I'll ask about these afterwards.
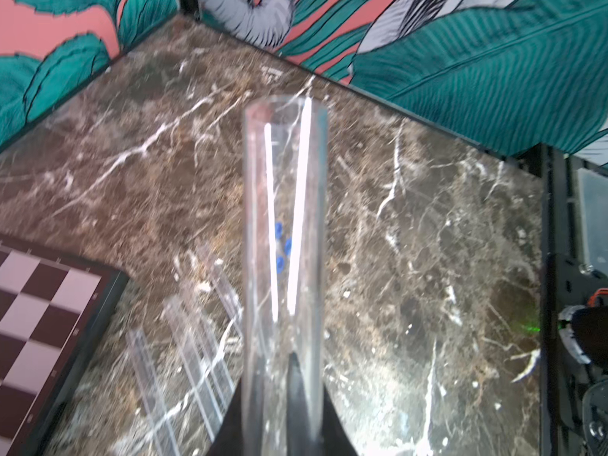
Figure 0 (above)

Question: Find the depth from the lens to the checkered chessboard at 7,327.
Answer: roughly 20.5 centimeters

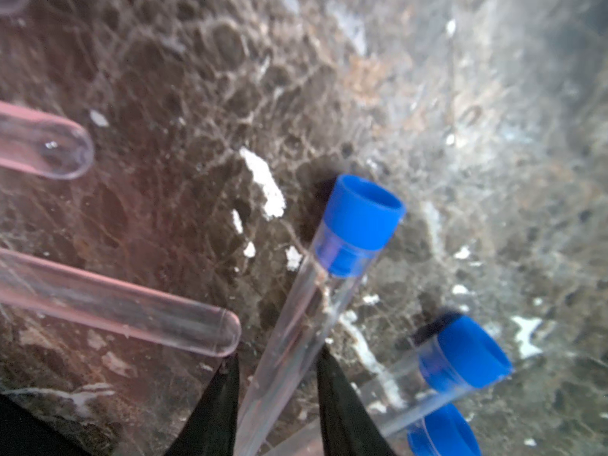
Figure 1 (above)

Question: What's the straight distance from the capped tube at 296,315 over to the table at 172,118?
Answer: roughly 6.4 centimeters

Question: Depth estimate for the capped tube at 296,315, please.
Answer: roughly 8.3 centimeters

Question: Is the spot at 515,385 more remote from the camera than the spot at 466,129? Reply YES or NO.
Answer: YES

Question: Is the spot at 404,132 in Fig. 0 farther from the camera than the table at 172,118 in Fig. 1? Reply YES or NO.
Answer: YES

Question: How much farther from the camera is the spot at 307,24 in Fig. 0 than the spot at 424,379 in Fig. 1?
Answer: 39.5 centimeters

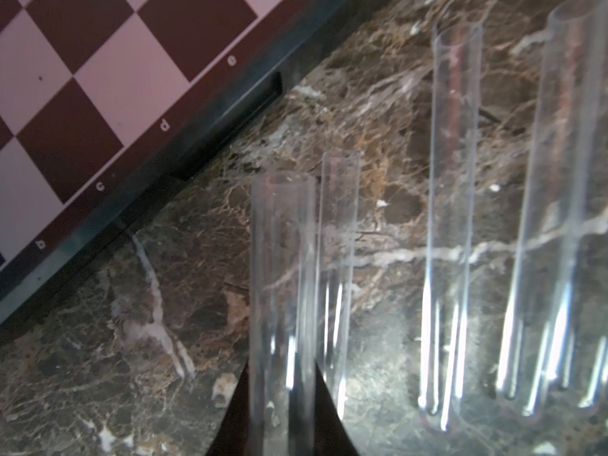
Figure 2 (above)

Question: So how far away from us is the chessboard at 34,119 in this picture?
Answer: roughly 8.4 centimeters

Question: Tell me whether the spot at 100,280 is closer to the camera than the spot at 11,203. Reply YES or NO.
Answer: NO

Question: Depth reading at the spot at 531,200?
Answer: roughly 11.7 centimeters

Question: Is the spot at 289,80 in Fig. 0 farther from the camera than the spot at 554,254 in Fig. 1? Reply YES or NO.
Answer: YES

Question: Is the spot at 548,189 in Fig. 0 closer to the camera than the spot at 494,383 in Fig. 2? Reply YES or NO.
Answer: NO

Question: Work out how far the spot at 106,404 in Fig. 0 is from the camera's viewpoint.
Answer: roughly 22.5 centimeters

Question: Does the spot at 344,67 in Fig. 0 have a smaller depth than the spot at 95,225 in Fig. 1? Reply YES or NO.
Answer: NO

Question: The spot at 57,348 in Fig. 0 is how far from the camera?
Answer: roughly 20.9 centimeters

